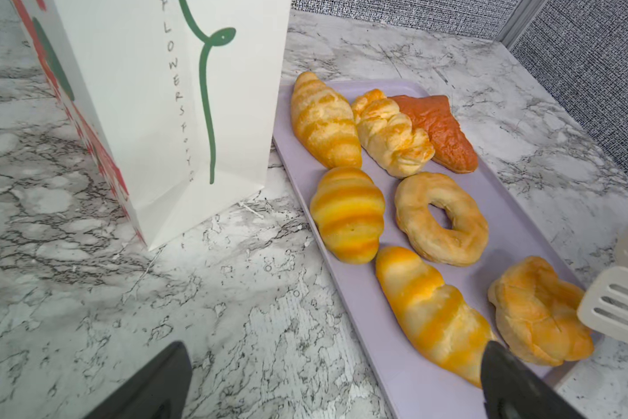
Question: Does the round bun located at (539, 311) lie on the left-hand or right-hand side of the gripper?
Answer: right

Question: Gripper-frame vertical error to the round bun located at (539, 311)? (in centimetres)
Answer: down by 11.2 centimetres

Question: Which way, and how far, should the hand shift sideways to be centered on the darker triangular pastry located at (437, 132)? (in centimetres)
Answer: right by 13.4 centimetres

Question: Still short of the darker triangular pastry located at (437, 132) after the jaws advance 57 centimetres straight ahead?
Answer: no

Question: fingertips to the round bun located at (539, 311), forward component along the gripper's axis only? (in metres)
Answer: ~0.117 metres

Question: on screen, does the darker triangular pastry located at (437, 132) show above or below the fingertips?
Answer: above

